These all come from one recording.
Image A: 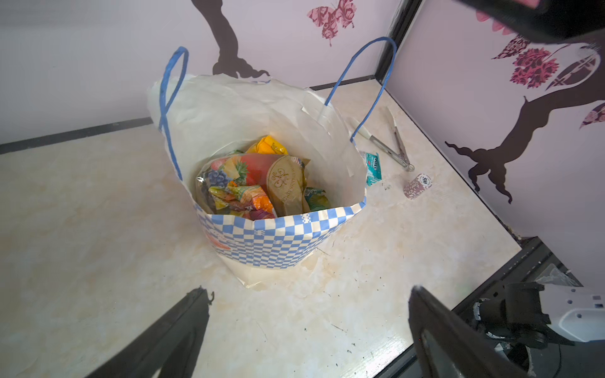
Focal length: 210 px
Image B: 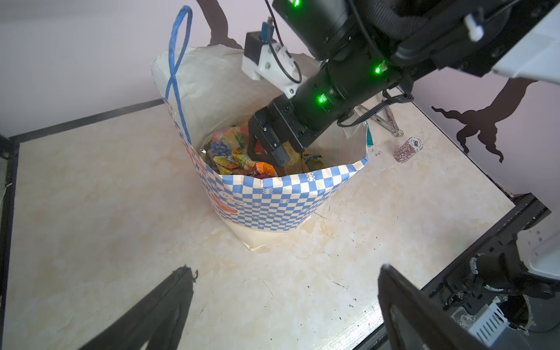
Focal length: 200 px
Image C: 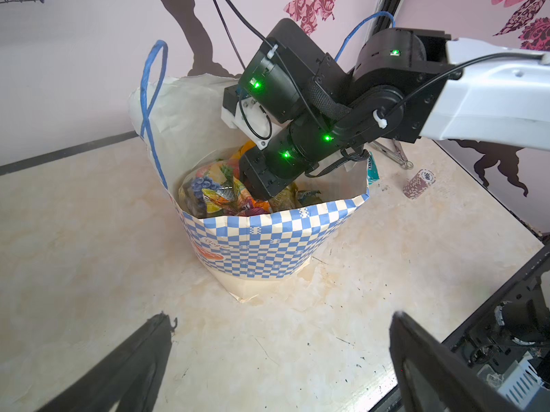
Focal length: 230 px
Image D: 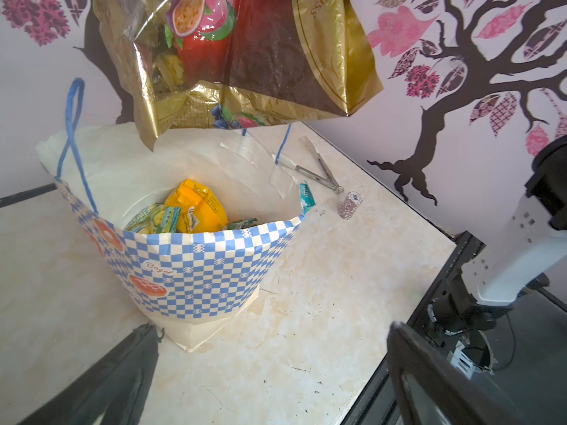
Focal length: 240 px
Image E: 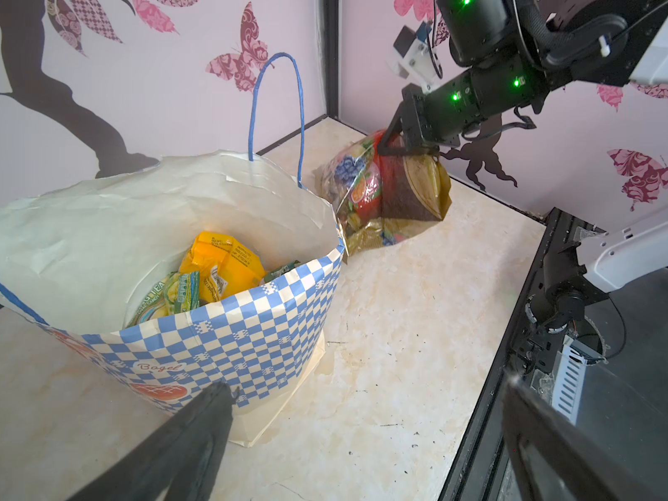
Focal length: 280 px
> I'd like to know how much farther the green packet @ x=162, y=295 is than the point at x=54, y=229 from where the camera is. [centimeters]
13 cm, approximately.
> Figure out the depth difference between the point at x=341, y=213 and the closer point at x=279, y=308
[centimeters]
Roughly 17 cm.
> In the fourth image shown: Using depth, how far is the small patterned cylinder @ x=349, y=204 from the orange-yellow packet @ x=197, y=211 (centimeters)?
Roughly 39 cm.
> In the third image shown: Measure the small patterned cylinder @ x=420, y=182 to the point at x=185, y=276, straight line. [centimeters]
About 56 cm.
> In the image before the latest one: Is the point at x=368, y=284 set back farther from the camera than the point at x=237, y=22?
yes
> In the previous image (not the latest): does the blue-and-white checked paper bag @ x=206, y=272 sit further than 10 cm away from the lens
yes
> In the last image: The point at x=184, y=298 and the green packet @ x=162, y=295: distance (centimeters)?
Looks like 6 cm.
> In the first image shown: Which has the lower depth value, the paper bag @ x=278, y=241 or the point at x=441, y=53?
It looks like the paper bag @ x=278, y=241 is nearer.
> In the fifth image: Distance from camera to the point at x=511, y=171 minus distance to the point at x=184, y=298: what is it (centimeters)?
Just about 27 cm.
